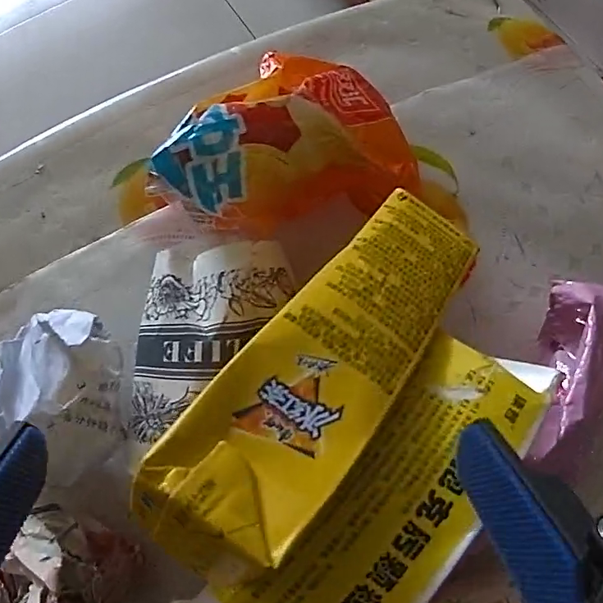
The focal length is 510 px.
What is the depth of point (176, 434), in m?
0.101
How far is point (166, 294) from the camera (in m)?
0.174
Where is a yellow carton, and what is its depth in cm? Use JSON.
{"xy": [240, 476], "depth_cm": 9.9}
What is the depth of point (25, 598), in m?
0.127
